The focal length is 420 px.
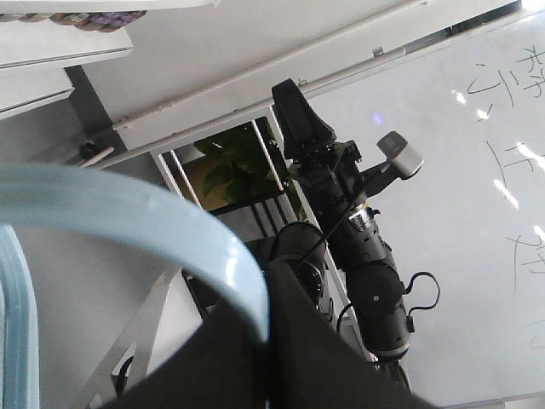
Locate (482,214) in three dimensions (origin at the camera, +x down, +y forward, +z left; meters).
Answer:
(0.073, 1.101, -0.579)

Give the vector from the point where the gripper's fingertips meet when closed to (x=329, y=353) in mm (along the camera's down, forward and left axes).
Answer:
(-1, -46, -12)

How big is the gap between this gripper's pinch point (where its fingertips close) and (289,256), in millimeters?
320

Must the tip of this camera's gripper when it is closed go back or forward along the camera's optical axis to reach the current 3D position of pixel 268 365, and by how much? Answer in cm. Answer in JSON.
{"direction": "back", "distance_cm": 3.5}

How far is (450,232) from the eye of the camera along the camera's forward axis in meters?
1.134

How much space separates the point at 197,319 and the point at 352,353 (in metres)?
0.453

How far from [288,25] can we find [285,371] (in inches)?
53.45

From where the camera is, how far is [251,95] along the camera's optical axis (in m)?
1.415

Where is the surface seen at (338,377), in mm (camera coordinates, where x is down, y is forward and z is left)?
(30, 66, -12)

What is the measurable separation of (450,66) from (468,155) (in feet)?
0.742

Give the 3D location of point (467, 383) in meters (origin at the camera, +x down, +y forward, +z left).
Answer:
(0.617, 1.322, -0.650)

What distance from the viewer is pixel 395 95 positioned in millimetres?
1031

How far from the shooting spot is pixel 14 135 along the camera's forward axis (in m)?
1.249

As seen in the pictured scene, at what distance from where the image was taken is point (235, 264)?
0.270 ft

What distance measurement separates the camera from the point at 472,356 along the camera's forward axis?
128.1 centimetres

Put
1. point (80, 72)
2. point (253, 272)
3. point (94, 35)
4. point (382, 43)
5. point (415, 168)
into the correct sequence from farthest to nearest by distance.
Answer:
point (80, 72) > point (382, 43) > point (94, 35) > point (415, 168) > point (253, 272)

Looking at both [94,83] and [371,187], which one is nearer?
[371,187]

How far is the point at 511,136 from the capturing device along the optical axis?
1.021m

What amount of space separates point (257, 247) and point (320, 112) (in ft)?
2.255

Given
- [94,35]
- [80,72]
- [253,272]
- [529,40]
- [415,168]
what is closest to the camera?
[253,272]

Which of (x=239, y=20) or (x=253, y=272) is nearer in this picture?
(x=253, y=272)

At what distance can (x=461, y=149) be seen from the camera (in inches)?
41.37

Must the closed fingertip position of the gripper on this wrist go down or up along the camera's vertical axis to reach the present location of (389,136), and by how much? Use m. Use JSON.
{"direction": "up", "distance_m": 0.081}

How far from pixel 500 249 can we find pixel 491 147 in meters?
0.289

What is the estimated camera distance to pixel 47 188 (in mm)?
70

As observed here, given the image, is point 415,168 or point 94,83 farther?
point 94,83

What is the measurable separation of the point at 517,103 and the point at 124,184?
1131 millimetres
